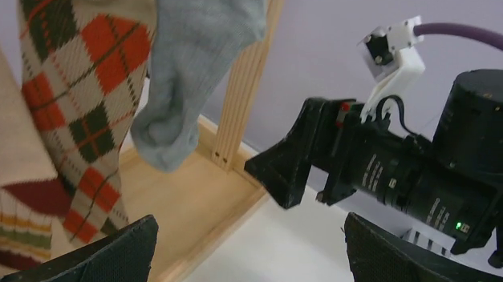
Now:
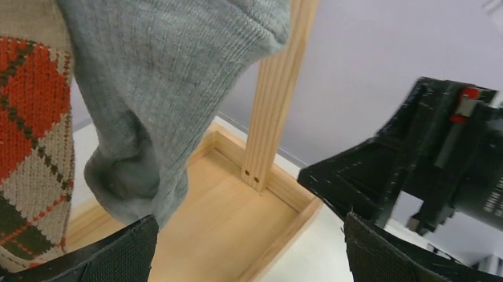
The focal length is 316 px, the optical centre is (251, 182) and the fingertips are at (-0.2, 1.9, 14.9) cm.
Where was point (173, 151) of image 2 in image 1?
[198, 96]
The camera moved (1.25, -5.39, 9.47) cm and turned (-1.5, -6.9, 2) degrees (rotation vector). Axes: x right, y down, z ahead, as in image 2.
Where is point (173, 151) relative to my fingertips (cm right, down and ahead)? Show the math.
Same point in image 1: (198, 96)
Lens distortion: small
With the camera's turn undone = (198, 96) rotated by (1.5, 6.9, -2) degrees = (233, 89)
Disparity in y = 89 - 151 = -62 px
Pixels from centre = 89 - 182 = -93 px
Depth = (focal length × move down - pixels from centre × move ahead) / disparity = (316 × (-5.39) - (-93) × 9.47) / (-62) = (-1703.24 - (-880.71)) / (-62) = -822.53 / (-62) = 13.3 cm
Right of the camera = (x - centre x) × depth / focal length = (173 - 251) × 13.3 / 316 = -3.3 cm
Down from the camera = (y - centre y) × depth / focal length = (151 - 182) × 13.3 / 316 = -1.3 cm
From the fingertips = (right, down, depth) - fingertips = (-3.3, -1.3, 13.3) - (-0.2, 1.9, 14.9) = (-3.1, -3.2, -1.6) cm
Between the fingers? no
